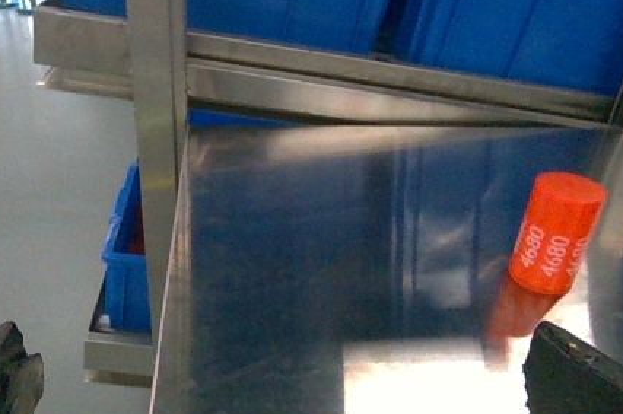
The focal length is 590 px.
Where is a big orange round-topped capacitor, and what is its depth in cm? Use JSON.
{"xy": [563, 207], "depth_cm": 40.8}
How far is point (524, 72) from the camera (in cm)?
79.1
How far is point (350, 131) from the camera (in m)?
0.712
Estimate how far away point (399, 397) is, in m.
0.351
